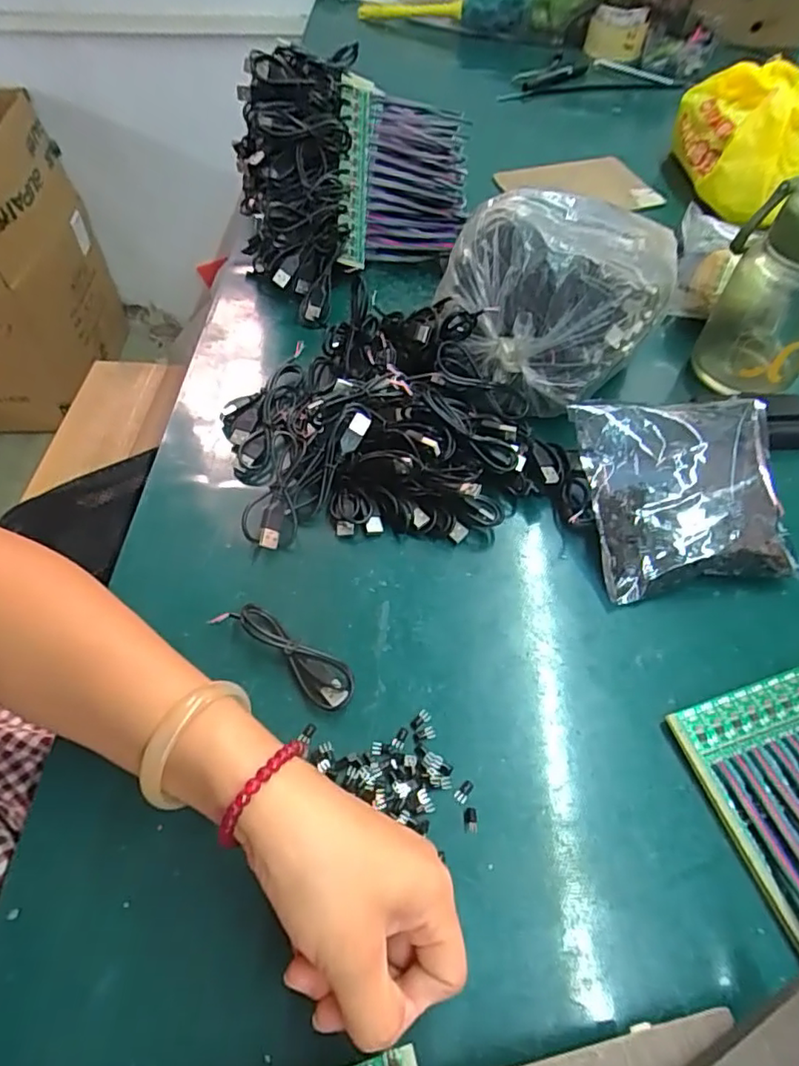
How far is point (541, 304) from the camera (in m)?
0.414
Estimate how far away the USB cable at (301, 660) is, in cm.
35.9
